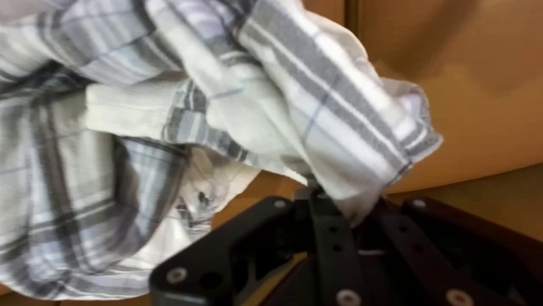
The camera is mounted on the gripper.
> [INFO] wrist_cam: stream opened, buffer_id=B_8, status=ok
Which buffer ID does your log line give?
B_8
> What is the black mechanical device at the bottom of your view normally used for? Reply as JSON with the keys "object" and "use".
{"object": "gripper", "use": "grasping and holding things"}
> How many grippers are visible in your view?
Just one
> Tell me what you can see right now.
My black gripper is at a crumpled white, grey and blue patterned cloth, which lies over a smooth orange-brown surface.
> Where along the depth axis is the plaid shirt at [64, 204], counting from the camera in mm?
approx. 195 millimetres
